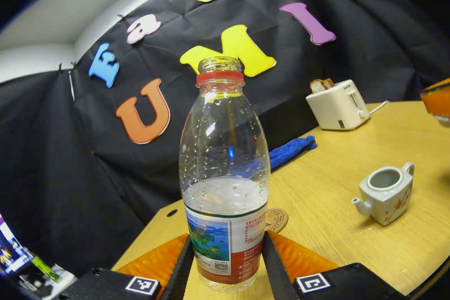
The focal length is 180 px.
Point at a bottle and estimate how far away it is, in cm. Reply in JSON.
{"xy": [223, 178], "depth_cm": 10.5}
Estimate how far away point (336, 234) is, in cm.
18.4
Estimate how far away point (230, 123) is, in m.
0.10
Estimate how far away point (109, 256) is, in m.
0.59
